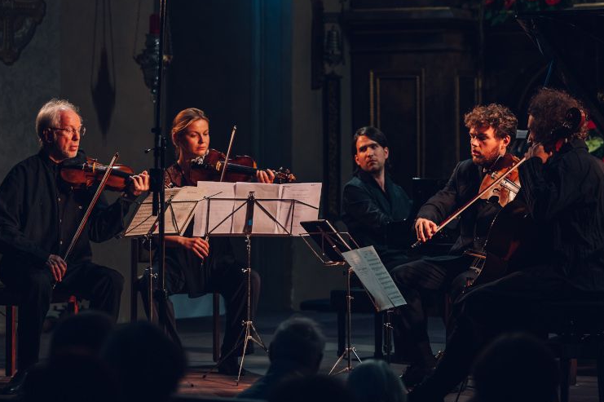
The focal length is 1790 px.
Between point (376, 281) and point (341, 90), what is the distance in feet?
20.3

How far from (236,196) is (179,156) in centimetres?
114

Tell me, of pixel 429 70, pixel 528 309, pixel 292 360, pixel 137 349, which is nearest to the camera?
pixel 137 349

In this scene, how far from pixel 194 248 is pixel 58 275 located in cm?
103

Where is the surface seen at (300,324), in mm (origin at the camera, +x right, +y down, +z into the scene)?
(-5, 360, 5203)

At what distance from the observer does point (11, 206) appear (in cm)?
878

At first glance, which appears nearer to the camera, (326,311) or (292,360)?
(292,360)

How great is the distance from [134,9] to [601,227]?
5768 mm

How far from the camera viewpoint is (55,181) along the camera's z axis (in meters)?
9.04

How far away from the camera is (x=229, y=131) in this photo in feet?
46.1

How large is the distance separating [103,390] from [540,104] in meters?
4.69

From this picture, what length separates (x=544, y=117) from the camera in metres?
7.85

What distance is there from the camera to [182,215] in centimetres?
885

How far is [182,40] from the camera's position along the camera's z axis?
14378 millimetres

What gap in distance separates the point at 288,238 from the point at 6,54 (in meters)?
3.07

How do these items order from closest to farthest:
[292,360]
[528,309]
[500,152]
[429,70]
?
[292,360]
[528,309]
[500,152]
[429,70]

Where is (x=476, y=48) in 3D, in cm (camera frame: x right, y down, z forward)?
(141, -123, 1450)

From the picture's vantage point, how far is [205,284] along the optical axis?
965 cm

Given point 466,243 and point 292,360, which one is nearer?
point 292,360

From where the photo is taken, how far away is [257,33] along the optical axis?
45.9ft

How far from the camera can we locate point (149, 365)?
3.71 metres

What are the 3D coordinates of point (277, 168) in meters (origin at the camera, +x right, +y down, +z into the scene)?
(-0.19, -0.25, 13.77)

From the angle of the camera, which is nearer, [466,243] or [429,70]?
[466,243]
